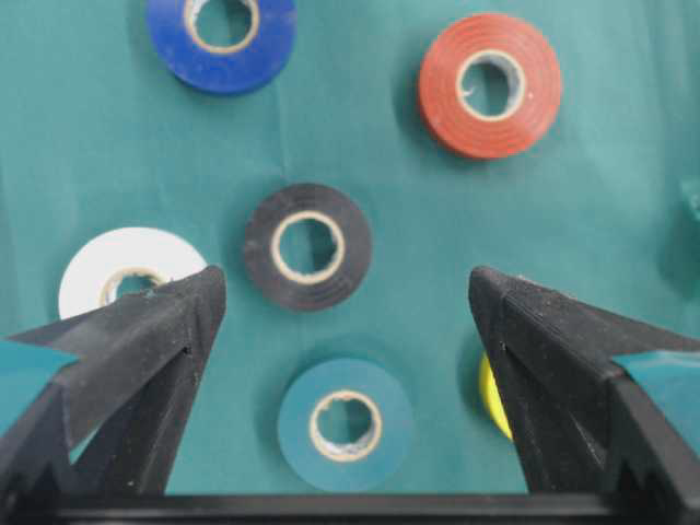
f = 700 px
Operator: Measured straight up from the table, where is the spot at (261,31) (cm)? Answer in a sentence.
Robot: Its height is 1.7 cm.
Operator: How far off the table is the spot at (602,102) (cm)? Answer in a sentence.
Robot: It's 0.0 cm up.
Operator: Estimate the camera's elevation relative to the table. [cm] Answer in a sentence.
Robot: It's 38.3 cm up.
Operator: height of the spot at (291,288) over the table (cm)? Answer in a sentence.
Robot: It's 1.7 cm up.
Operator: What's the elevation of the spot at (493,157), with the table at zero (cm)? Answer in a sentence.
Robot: Its height is 1.7 cm.
